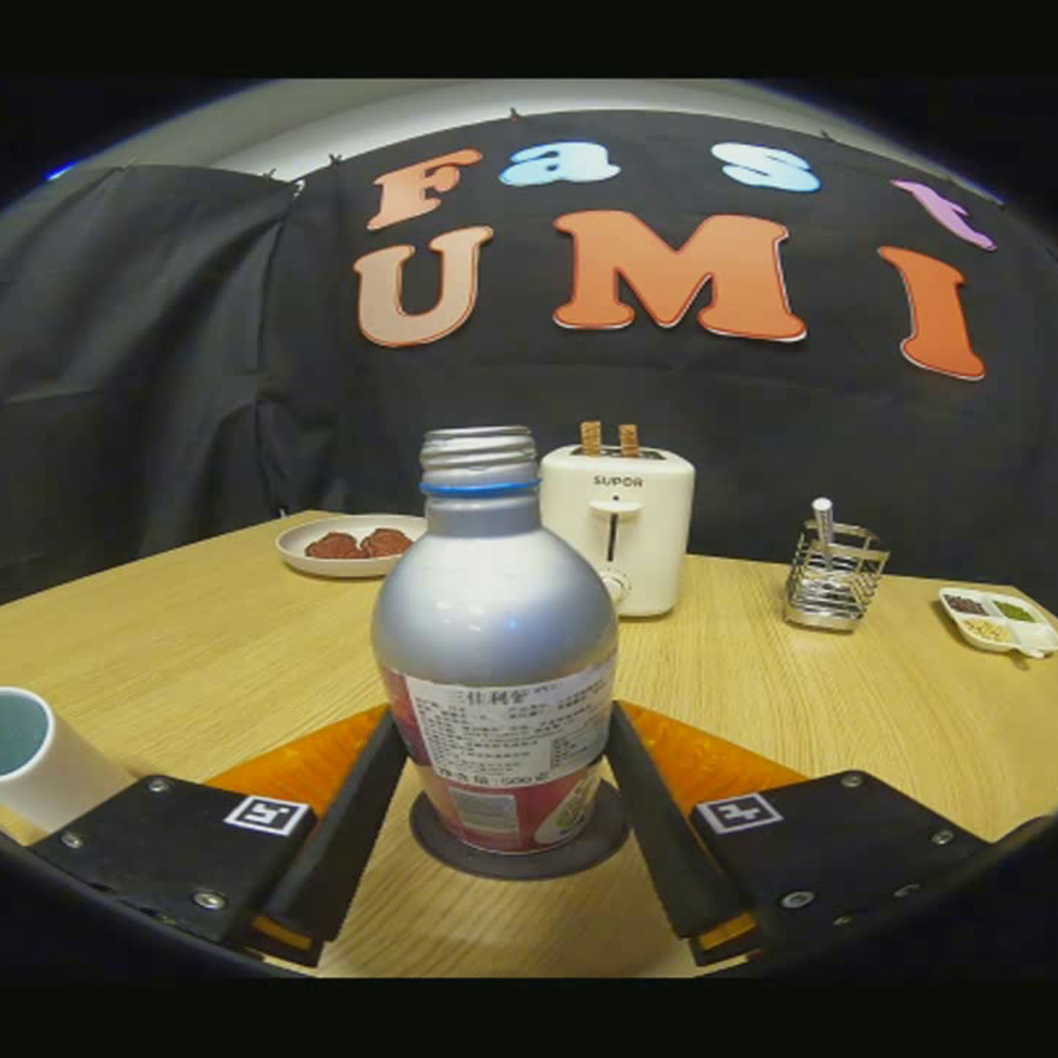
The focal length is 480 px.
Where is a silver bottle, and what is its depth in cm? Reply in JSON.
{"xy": [497, 619], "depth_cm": 10.0}
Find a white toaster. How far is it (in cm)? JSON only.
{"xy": [614, 497], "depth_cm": 37.2}
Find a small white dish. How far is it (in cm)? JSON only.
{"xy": [359, 523], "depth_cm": 72.1}
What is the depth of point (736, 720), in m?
0.26
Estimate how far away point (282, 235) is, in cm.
76.3
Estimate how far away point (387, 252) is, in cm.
71.9
